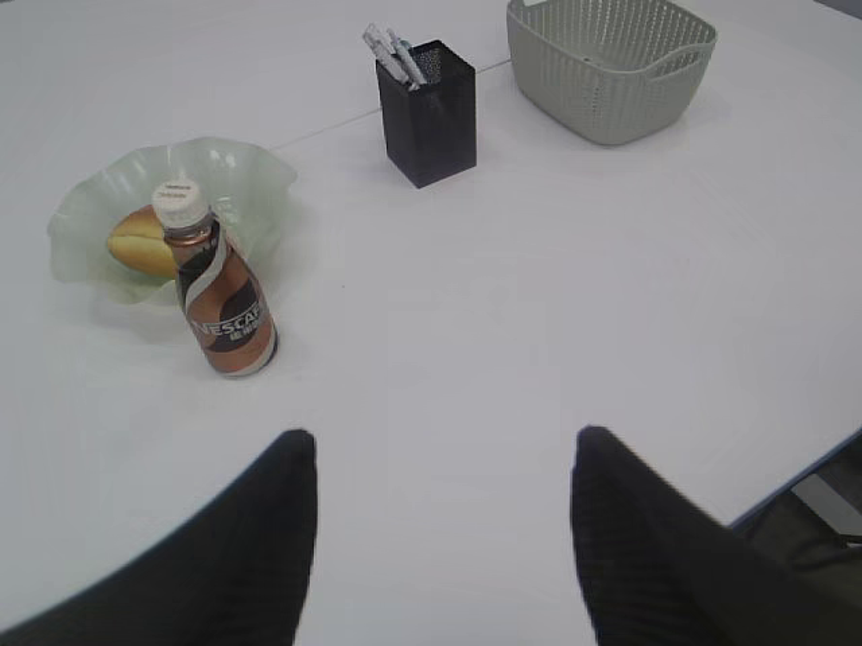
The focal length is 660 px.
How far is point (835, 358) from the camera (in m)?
0.51
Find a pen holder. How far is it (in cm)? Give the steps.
Location: (428, 120)
Opposite edges: (422, 45), (439, 180)
Span in the image = sqrt((439 - 422)^2 + (180 - 45)^2) = 136 px
Actual span: about 13.1 cm
Depth = focal length * actual span / span in the image = 660 * 13.1 / 136 = 63.6 cm
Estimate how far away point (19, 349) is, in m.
0.56
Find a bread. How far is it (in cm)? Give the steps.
Location: (136, 242)
Opposite edges: (125, 219), (154, 275)
Span in the image = sqrt((154 - 125)^2 + (275 - 219)^2) = 63 px
Actual span: about 5.3 cm
Depth = focal length * actual span / span in the image = 660 * 5.3 / 63 = 55.5 cm
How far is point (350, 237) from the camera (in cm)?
62.7
